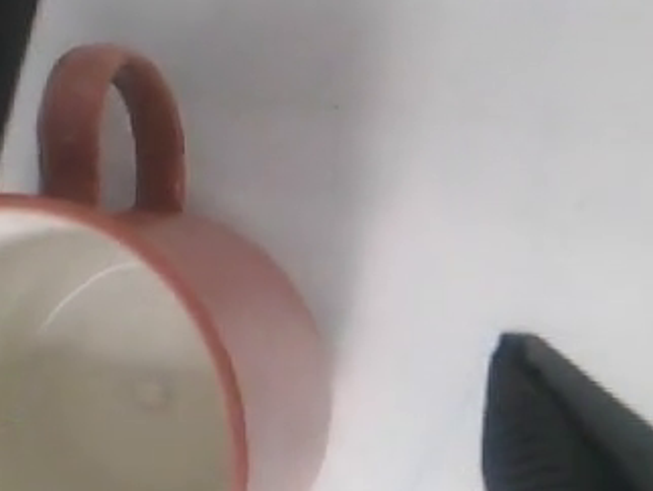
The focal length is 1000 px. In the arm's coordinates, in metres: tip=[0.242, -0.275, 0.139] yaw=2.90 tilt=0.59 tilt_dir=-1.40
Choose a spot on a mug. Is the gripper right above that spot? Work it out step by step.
Mug: at (270, 349)
Going straight down, the gripper lands at: (356, 364)
Error right in the image ≈ -0.008 m
Error up in the image ≈ 0.005 m
Image right, in the arm's axes = (cos(yaw), sin(yaw)) = (cos(2.90), sin(2.90)) = (-0.971, 0.239)
Image up, in the arm's axes = (-sin(yaw), cos(yaw)) = (-0.239, -0.971)
Move = error right · image right + error up · image up = -0.008 · (-0.971, 0.239) + 0.005 · (-0.239, -0.971) = (0.007, -0.007) m
Goal = tip + move = (0.242, -0.275) + (0.007, -0.007) = (0.249, -0.282) m
Length of the move = √(0.007² + (-0.007)²) = 0.010 m
Lined up (within 0.02 m)? 0.010 < 0.02, so yes
